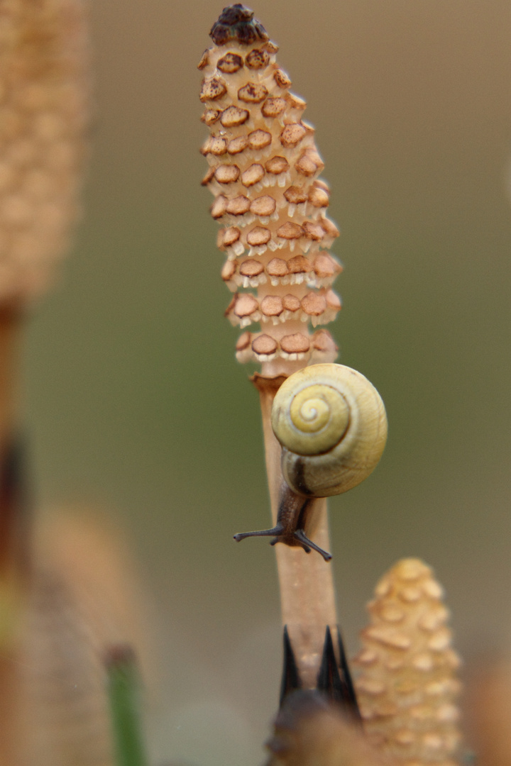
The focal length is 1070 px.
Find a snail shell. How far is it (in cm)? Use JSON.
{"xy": [328, 429], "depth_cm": 10.4}
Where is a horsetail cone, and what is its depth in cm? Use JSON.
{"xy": [266, 201], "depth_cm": 10.2}
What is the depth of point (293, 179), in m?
0.102
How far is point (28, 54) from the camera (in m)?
0.119
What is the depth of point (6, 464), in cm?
12.3
